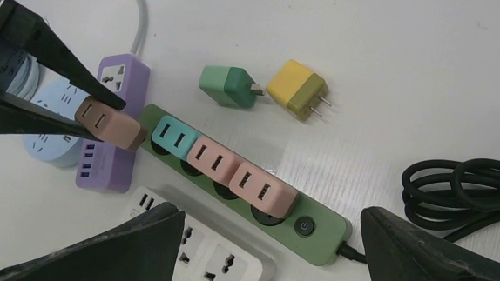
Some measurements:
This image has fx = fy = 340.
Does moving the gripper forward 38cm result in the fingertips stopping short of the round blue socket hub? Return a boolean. false
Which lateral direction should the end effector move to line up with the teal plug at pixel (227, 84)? left
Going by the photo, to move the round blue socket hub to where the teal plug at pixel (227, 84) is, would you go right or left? right
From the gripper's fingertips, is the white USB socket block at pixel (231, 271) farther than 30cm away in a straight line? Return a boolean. false
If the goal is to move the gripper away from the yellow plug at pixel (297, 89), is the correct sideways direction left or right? left
